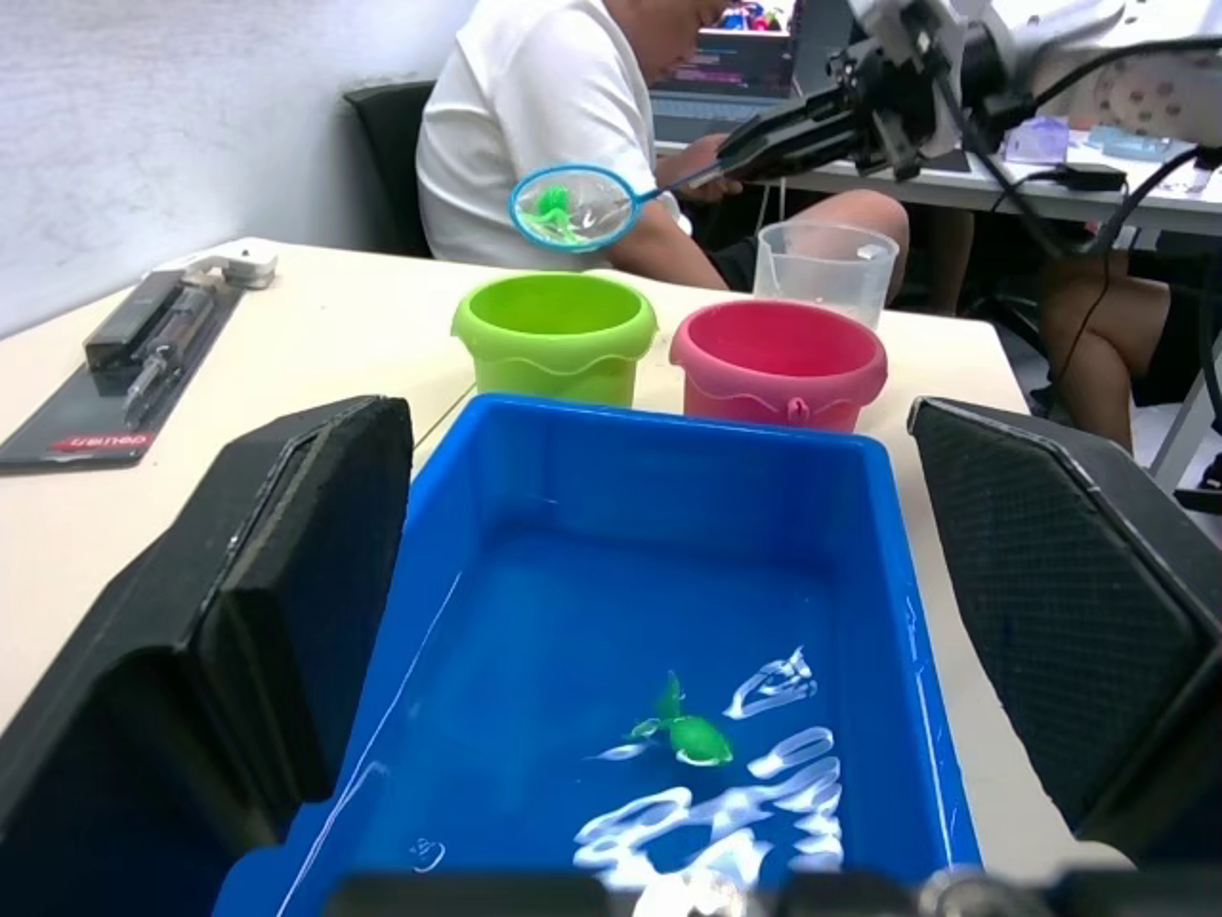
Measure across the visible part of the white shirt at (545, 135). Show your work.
Actual span ~ 27.8 cm
Edges: (421, 135), (652, 135)
Apparent span = 652 - 421 = 231 px
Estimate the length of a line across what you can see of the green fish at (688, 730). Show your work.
Actual span ~ 3.3 cm
Edges: (657, 709), (732, 759)
Apparent span = sqrt((732 - 657)**2 + (759 - 709)**2) = 90 px
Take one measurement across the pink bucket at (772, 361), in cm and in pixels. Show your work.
Actual span ~ 11.2 cm
Edges: (671, 351), (887, 374)
Apparent span = sqrt((887 - 671)**2 + (374 - 351)**2) = 217 px
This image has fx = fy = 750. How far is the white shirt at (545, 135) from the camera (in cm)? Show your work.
Depth = focal length * actual span / apparent span = 750 * 27.8 / 231 = 90.3 cm
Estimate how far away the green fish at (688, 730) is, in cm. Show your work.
Depth = focal length * actual span / apparent span = 750 * 3.3 / 90 = 27.5 cm
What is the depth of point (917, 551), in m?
0.396
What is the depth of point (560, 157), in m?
0.861
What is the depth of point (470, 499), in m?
0.339
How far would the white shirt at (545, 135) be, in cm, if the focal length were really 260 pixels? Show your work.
Depth = focal length * actual span / apparent span = 260 * 27.8 / 231 = 31.3 cm
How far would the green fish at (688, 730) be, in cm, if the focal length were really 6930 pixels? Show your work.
Depth = focal length * actual span / apparent span = 6930 * 3.3 / 90 = 254.1 cm
